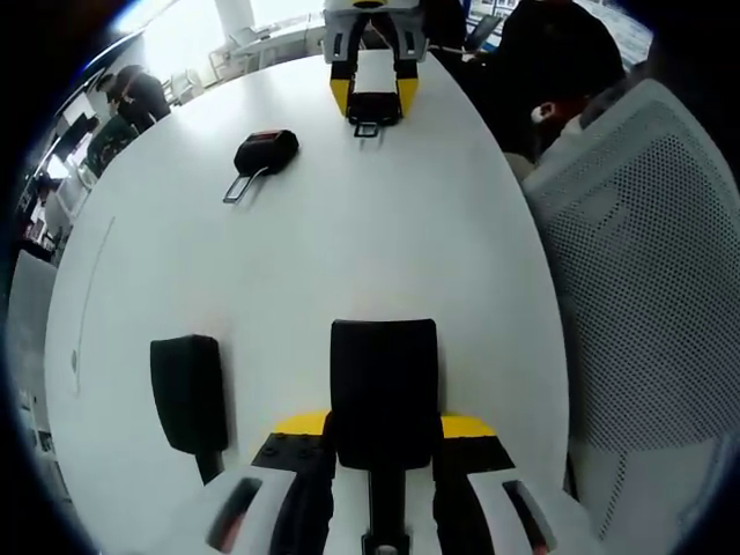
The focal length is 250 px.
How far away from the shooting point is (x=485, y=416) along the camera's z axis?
11.7cm

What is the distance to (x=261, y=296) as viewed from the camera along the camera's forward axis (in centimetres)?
14.0

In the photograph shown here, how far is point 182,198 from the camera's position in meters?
0.172

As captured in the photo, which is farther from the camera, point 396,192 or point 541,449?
point 396,192

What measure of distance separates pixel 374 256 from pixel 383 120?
0.151 meters

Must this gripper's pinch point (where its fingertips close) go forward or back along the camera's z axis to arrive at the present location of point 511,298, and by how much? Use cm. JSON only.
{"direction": "forward", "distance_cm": 2.4}

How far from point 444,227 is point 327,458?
0.147m

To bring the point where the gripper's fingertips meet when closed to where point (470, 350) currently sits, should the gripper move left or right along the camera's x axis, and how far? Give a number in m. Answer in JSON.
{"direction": "right", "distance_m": 0.048}

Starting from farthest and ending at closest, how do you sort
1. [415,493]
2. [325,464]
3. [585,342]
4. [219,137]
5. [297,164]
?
[219,137] → [297,164] → [585,342] → [415,493] → [325,464]

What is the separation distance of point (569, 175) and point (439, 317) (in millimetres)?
162

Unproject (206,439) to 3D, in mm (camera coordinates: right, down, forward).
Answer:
(-102, 86, 98)

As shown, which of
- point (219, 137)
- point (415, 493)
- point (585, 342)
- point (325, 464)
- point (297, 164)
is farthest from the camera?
point (219, 137)

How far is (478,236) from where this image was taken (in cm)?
15.4

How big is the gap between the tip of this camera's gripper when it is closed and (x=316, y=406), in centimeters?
3.8

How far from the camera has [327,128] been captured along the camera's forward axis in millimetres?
194

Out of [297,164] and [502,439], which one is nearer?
[502,439]

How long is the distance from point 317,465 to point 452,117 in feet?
0.980

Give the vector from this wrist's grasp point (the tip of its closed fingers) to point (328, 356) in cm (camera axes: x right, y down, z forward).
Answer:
(-3.1, -2.4, 1.3)

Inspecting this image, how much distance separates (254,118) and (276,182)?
14.7 centimetres

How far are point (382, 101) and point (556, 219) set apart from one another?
0.197m

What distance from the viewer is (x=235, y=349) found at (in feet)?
0.423

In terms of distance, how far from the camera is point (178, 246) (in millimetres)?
153

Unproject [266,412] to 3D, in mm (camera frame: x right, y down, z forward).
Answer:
(-64, 68, 118)

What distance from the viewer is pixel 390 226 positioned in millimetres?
155

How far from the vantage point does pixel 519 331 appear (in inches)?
5.23

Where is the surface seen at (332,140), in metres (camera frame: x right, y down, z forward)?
(-0.042, -0.139, 0.187)

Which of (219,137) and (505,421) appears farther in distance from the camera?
(219,137)
